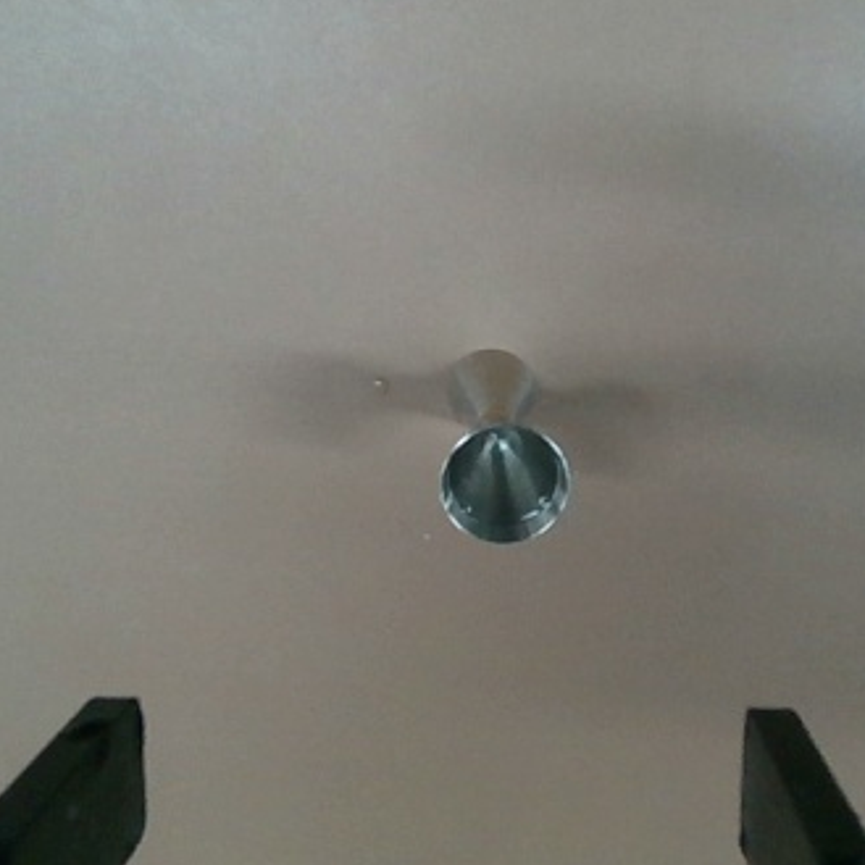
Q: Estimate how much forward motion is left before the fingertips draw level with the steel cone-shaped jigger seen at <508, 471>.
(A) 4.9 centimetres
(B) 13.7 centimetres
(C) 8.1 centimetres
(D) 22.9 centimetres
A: D
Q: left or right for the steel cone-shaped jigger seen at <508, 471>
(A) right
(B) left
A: A
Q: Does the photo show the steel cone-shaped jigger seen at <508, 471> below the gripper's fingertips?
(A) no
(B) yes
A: A
